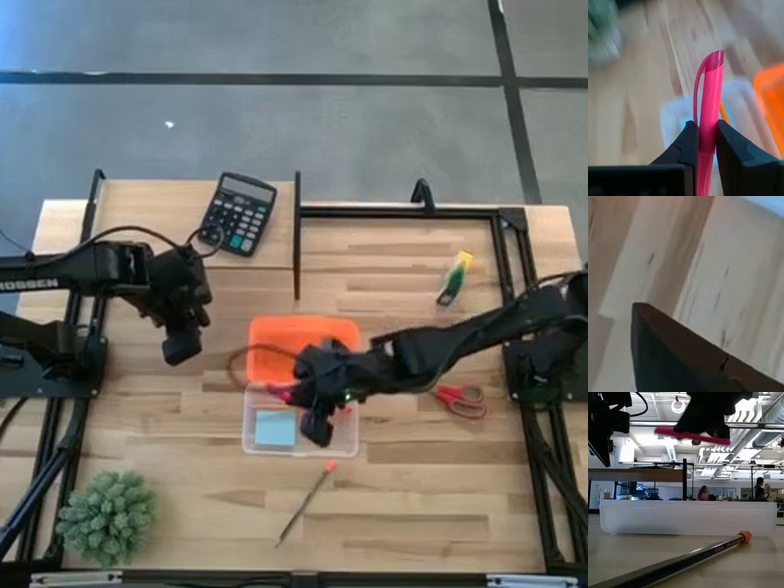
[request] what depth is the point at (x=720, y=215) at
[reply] Around 10.5 inches.
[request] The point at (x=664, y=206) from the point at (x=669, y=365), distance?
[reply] Around 7.2 inches.
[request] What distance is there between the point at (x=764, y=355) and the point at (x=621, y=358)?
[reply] Around 3.7 inches.
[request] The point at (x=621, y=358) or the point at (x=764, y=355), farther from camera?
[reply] The point at (x=764, y=355).
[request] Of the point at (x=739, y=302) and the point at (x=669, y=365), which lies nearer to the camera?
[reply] The point at (x=669, y=365).
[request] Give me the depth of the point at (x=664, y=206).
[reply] Around 9.9 inches.
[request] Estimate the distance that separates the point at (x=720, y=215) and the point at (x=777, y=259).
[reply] Around 1.9 inches.
